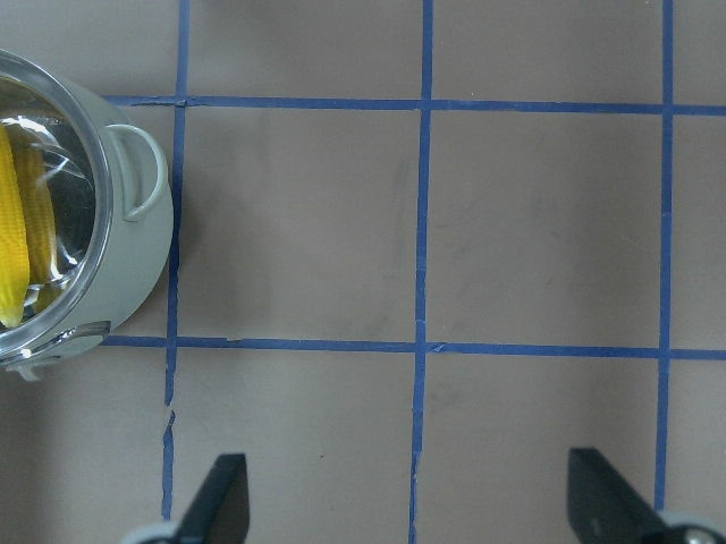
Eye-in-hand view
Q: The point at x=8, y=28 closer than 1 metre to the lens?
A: yes
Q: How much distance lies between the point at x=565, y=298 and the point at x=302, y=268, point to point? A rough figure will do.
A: Around 0.26 metres.
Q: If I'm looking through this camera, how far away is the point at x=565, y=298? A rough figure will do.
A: Approximately 0.52 metres.
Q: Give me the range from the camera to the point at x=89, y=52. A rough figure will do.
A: Around 0.52 metres.
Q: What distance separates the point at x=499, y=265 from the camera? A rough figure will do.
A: It's roughly 0.52 metres from the lens.
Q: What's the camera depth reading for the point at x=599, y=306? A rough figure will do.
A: 0.51 metres.
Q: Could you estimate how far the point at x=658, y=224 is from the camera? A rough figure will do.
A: I'd say 0.51 metres.
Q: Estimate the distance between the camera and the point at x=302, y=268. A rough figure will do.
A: I'd estimate 0.52 metres.
